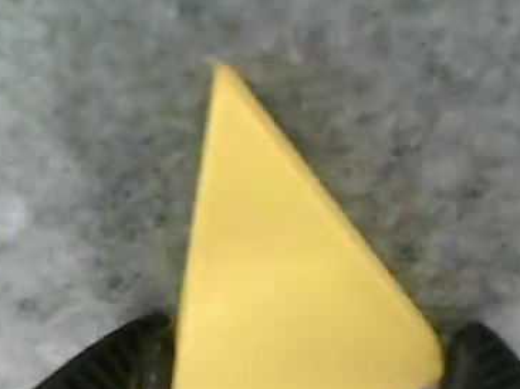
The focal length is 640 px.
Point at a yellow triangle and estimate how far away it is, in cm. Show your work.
Position in the image: (303, 338)
Edges: (182, 289), (428, 324)
Apparent size = √((428 - 182)² + (324 - 289)²) = 248 px
Actual size ≈ 4.3 cm
Distance = focal length × actual size / apparent size = 640 × 4.3 / 248 = 11.1 cm
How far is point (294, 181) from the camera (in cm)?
9.6
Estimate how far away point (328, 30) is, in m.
0.09
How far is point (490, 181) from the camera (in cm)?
10.2
